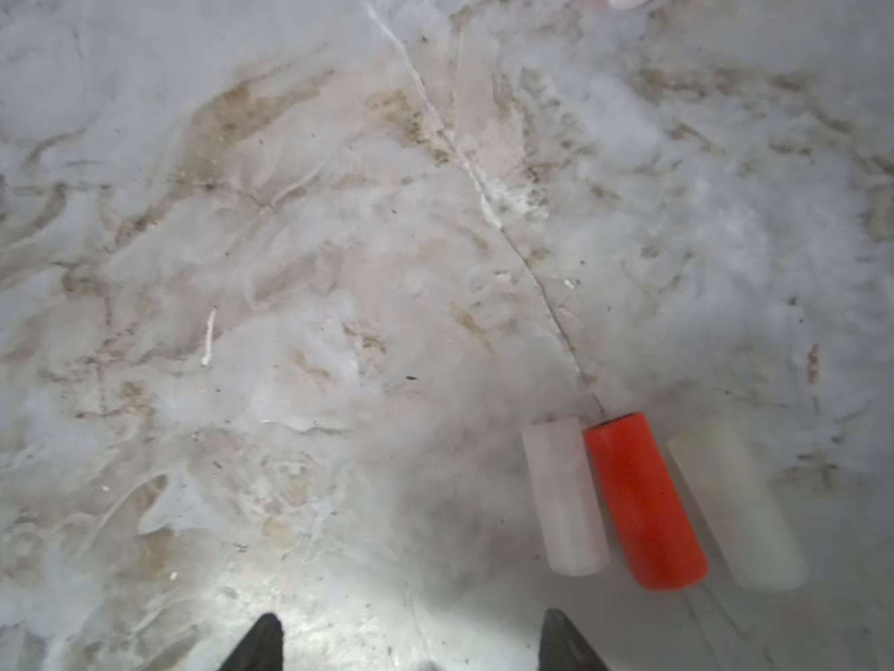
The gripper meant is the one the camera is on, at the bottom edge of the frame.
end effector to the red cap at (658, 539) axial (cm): 2
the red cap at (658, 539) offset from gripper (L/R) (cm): 6 to the right
